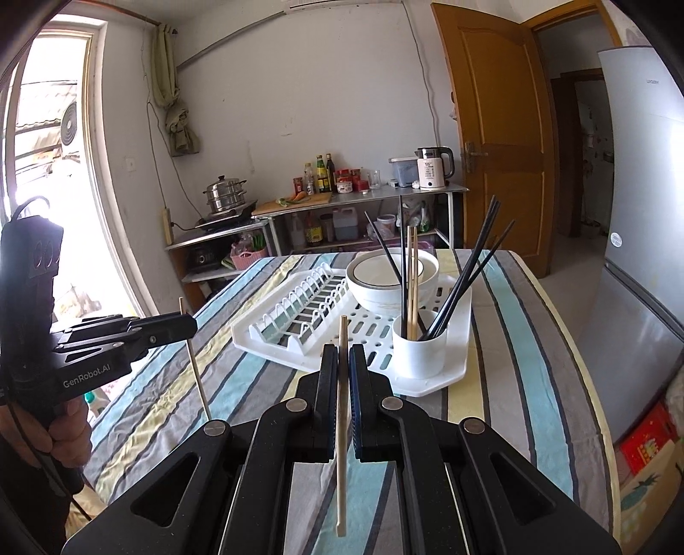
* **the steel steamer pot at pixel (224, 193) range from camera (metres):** 1.43
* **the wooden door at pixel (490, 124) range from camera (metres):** 1.13
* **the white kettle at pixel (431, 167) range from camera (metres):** 1.22
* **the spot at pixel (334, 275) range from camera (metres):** 0.59
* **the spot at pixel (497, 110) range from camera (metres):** 1.08
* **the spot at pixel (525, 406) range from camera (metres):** 0.23
